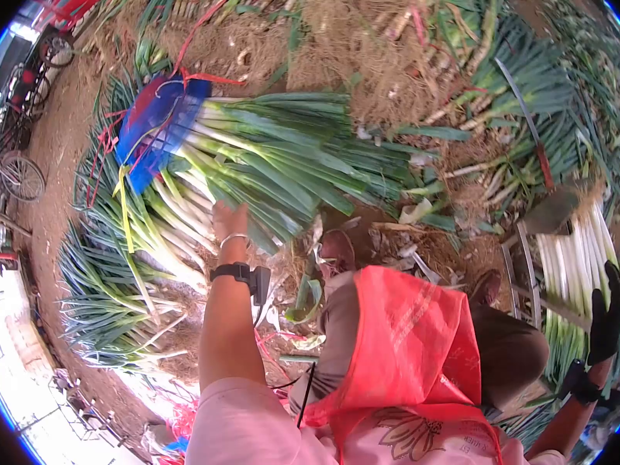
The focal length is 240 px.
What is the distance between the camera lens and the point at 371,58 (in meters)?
0.434

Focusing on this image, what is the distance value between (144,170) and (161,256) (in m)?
0.303

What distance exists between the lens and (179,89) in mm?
575

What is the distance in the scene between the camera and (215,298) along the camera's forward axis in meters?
0.311

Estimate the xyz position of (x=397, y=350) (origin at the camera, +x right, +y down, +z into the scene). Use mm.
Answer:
(102, 140, 242)

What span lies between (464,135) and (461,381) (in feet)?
2.130

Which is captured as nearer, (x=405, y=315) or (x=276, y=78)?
(x=405, y=315)

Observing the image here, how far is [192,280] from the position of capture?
0.723 m

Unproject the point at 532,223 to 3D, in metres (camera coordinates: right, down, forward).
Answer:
(0.830, -0.025, 0.598)

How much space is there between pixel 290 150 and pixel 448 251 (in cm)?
56.7

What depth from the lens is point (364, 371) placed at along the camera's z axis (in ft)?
0.506

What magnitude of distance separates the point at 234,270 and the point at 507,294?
91.5 cm

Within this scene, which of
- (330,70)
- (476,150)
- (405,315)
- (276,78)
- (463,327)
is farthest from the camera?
(276,78)

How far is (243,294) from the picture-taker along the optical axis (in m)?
0.350

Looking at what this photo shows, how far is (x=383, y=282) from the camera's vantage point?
0.964 feet

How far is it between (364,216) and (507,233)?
52.8cm

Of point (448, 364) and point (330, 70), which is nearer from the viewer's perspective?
point (448, 364)

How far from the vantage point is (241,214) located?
46.7 centimetres

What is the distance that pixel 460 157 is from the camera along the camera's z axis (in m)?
0.578

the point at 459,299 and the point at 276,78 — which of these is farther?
the point at 276,78

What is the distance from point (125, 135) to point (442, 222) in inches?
41.33

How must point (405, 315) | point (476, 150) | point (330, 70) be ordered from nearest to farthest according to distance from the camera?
point (405, 315) < point (330, 70) < point (476, 150)

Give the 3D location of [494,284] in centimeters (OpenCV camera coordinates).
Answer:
(64.1, 19.0, 63.4)
